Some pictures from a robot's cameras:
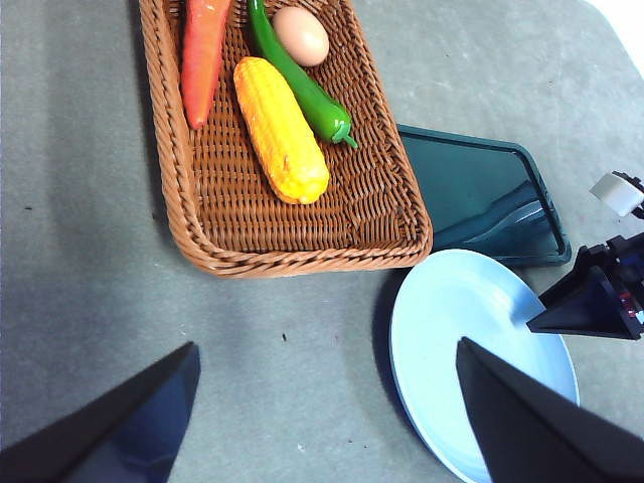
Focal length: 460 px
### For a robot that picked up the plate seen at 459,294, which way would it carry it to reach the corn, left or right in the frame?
Left.

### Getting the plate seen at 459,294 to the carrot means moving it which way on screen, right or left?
Left.

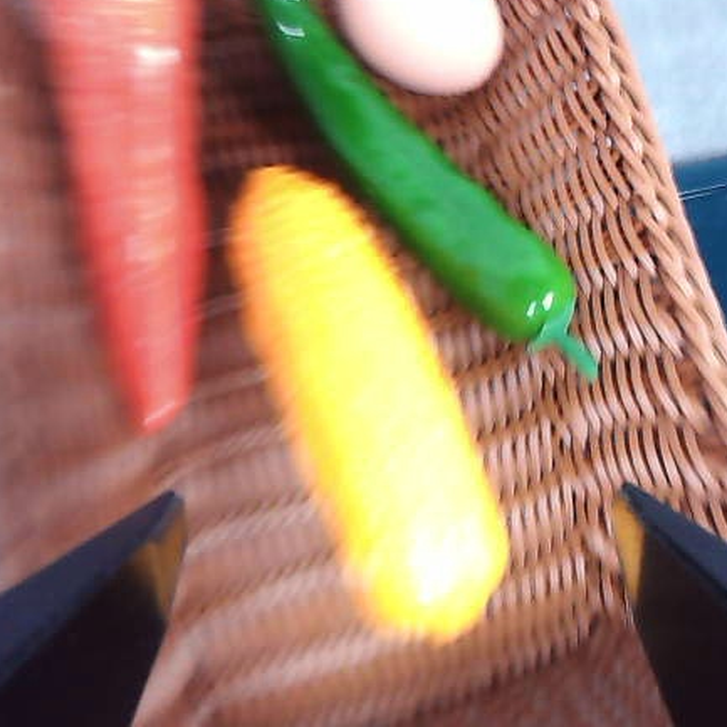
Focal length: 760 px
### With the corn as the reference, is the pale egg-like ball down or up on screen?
Up.

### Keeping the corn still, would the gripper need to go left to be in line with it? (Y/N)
Y.

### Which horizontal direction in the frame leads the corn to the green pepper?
Right.

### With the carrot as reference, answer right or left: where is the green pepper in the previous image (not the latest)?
Right.

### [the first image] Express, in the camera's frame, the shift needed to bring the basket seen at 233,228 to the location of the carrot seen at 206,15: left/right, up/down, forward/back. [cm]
2 cm to the left; 16 cm up; 2 cm forward.

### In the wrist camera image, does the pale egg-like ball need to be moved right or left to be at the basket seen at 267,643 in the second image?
Left.

